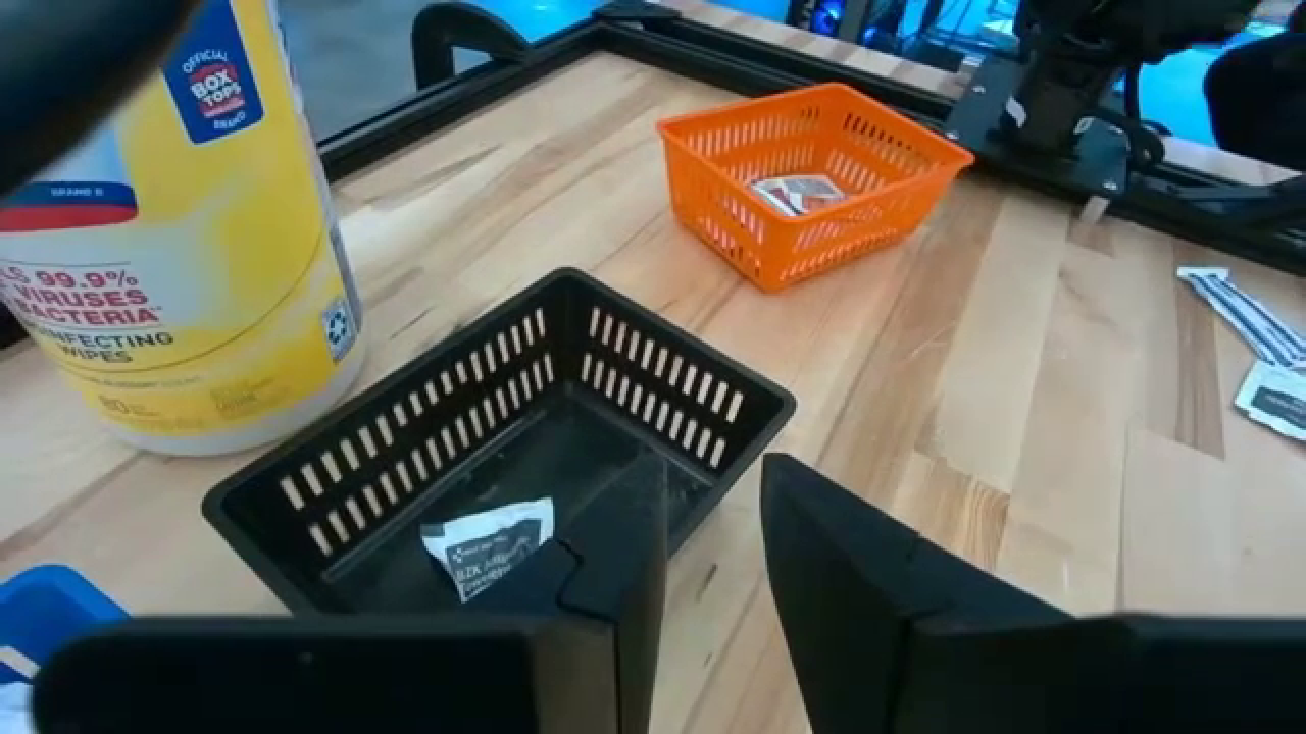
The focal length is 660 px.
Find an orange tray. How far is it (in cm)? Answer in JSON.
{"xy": [819, 141], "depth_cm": 45.8}
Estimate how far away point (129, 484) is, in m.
0.250
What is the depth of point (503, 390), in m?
0.272
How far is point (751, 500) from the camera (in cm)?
27.3
